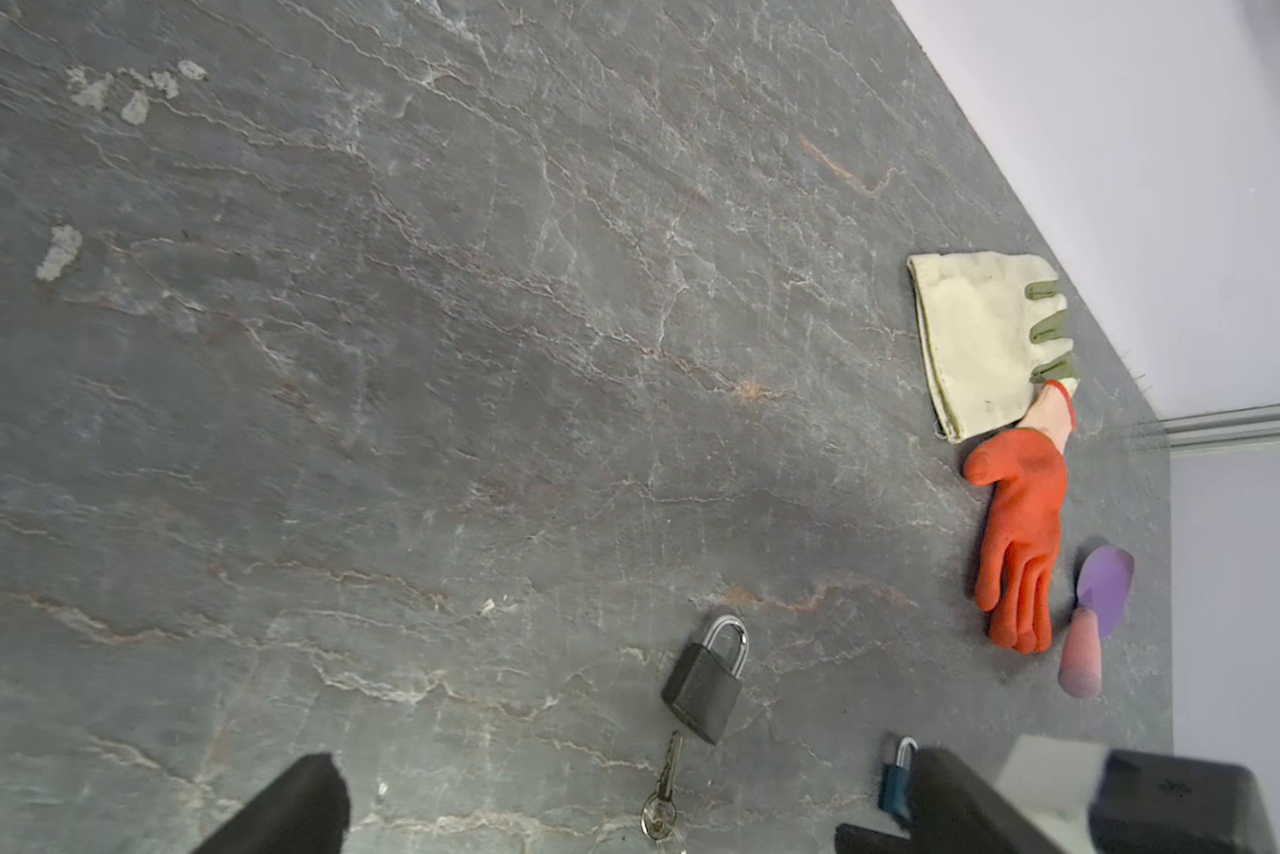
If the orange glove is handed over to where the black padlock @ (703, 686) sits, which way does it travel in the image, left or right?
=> left
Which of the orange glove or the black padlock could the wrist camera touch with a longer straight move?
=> the orange glove
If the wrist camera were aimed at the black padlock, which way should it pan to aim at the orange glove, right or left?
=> right
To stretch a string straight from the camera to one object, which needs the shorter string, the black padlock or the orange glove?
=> the black padlock
